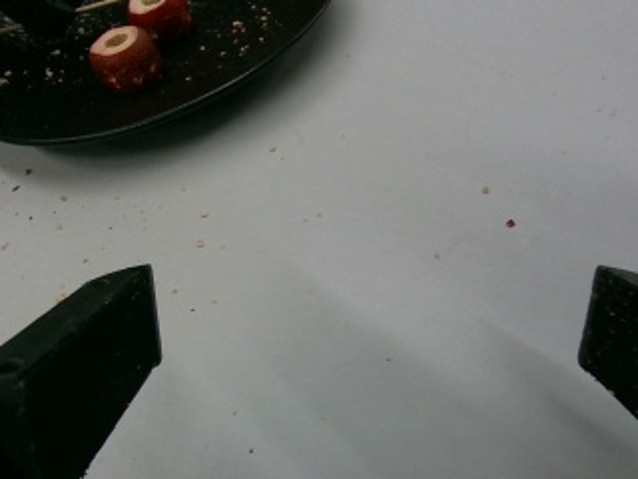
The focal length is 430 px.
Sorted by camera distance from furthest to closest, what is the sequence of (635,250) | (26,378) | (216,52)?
(216,52)
(635,250)
(26,378)

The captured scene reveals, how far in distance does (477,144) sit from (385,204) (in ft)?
0.141

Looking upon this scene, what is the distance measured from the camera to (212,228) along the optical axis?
162 mm

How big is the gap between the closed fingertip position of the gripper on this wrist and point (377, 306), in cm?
2.5

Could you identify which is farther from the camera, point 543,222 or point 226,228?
point 226,228

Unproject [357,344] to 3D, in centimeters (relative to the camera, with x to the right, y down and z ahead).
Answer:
(1.1, 3.1, 12.6)

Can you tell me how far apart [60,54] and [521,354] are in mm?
268

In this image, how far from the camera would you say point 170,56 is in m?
0.219

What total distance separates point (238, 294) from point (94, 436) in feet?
0.250

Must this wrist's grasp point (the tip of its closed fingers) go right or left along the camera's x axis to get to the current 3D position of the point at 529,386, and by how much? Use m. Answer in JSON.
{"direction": "right", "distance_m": 0.043}

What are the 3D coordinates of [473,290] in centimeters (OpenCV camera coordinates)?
(4.6, 1.5, 12.8)

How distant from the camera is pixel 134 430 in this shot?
4.92 inches

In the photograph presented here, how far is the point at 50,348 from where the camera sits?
61mm

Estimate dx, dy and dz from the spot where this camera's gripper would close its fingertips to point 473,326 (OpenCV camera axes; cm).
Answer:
(3.3, 1.8, 1.0)

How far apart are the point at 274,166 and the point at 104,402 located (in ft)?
0.386

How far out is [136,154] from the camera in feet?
0.639

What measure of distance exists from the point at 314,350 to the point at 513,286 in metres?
0.062

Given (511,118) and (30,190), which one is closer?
(511,118)

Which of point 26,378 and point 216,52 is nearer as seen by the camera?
point 26,378

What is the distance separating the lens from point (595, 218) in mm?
133

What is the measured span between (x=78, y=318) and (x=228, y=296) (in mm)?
76

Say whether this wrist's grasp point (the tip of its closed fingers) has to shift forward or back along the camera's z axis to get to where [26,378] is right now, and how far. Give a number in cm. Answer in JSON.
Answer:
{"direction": "back", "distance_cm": 5.6}

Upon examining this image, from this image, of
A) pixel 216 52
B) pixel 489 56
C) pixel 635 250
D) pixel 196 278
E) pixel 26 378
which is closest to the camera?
pixel 26 378

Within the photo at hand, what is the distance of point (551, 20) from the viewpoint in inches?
7.53

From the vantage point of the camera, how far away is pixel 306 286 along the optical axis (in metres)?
0.140

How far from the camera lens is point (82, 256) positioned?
0.548ft

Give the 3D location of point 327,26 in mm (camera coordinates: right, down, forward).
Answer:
(5, -110, 224)
